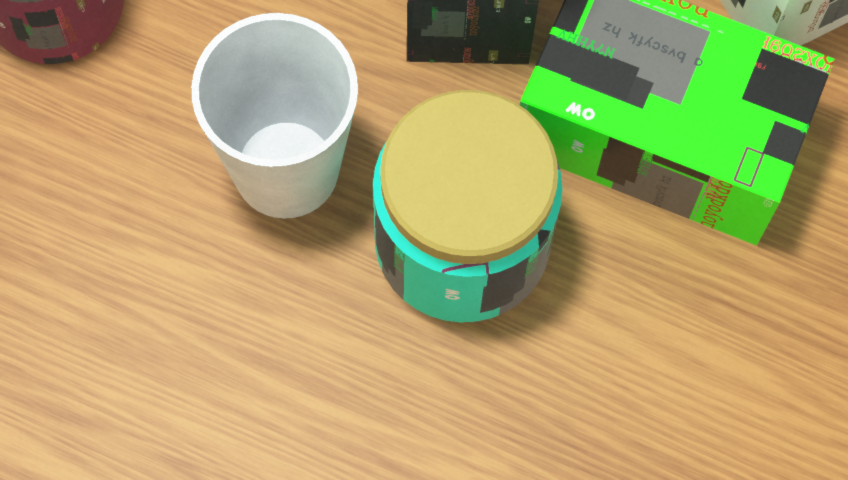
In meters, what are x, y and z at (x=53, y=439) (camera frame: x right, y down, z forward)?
(-0.170, 0.092, 0.922)

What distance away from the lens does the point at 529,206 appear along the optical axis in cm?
85.9

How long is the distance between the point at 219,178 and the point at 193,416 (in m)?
0.117

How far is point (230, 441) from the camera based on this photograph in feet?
3.027

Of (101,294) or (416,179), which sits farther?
(101,294)

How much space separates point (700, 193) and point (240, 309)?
22.1 centimetres

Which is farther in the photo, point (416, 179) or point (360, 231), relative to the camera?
point (360, 231)

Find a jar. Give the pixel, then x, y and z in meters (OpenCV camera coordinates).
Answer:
(465,205), at (0.018, -0.015, 0.859)

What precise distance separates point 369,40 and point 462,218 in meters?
0.164

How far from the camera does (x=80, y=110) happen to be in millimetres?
974

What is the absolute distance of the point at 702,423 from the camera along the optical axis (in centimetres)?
92.8

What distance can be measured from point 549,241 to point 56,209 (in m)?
0.240

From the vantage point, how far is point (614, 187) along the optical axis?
37.85 inches

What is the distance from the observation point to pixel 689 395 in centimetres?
93.3

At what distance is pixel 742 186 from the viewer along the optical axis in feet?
2.954

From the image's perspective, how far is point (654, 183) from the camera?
937 millimetres

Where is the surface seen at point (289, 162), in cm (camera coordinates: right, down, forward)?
(-5.8, -3.3, 86.2)
